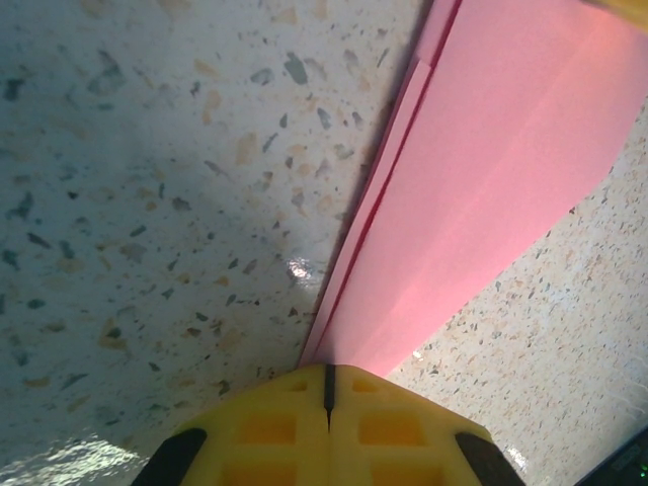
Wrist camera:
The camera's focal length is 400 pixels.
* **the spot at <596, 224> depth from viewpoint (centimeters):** 14
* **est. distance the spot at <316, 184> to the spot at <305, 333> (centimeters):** 3
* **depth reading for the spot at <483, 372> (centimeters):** 14
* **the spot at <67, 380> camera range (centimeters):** 6
